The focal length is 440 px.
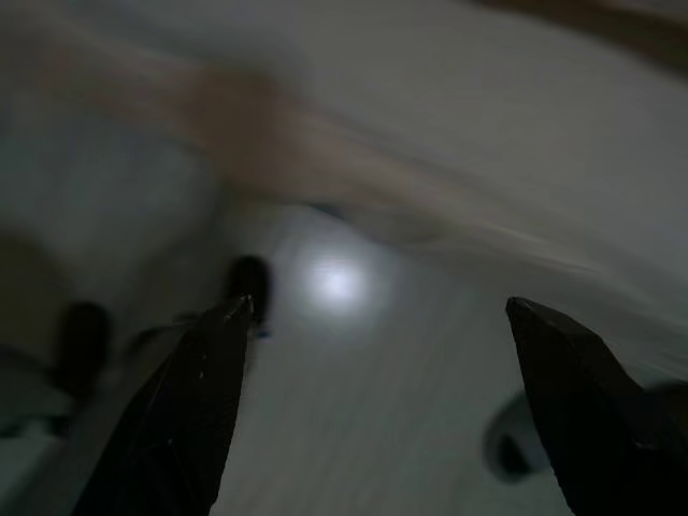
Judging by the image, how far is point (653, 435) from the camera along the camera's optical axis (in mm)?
63

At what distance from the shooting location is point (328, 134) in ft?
0.743

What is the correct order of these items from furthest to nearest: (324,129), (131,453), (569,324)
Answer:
(324,129), (569,324), (131,453)

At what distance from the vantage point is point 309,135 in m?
0.229

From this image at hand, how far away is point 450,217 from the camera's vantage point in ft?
0.793

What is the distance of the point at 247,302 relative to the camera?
4.40 inches

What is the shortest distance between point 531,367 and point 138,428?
79 mm

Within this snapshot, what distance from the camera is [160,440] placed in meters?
0.067

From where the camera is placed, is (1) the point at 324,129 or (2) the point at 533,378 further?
(1) the point at 324,129

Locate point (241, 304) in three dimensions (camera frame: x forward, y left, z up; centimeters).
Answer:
(10.8, 2.5, -1.3)

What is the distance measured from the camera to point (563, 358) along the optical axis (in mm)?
82

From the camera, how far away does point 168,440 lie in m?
0.067

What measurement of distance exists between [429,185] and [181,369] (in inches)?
7.14

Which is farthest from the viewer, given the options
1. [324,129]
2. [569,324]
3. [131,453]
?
[324,129]

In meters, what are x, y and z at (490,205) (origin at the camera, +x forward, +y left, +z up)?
(0.234, -0.079, 0.025)

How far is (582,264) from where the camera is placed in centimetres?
24.7

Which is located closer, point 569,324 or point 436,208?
point 569,324

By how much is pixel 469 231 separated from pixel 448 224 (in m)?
0.012

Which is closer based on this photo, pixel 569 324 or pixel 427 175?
pixel 569 324

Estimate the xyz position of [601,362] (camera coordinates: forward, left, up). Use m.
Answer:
(0.076, -0.045, -0.019)

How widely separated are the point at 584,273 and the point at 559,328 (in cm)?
19.1
